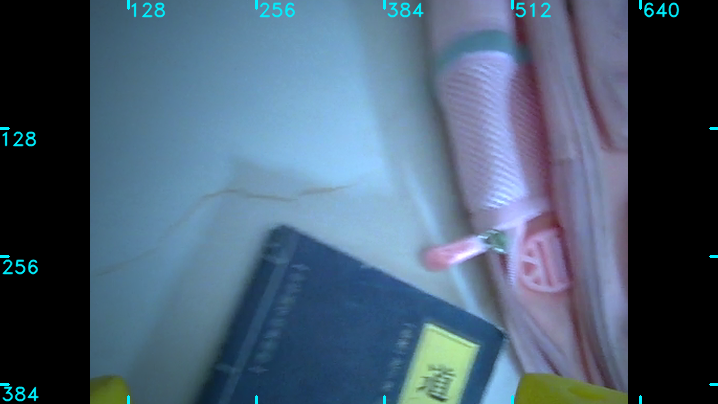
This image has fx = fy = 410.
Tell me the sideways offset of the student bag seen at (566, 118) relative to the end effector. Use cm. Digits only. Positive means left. -12.2
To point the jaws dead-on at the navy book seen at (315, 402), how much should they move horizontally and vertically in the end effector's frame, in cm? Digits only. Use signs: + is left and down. 0.2, 6.7
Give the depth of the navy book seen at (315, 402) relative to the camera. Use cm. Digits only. 17.8
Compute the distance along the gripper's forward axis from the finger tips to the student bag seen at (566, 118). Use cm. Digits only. 14.1
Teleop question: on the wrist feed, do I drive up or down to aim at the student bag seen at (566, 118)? up
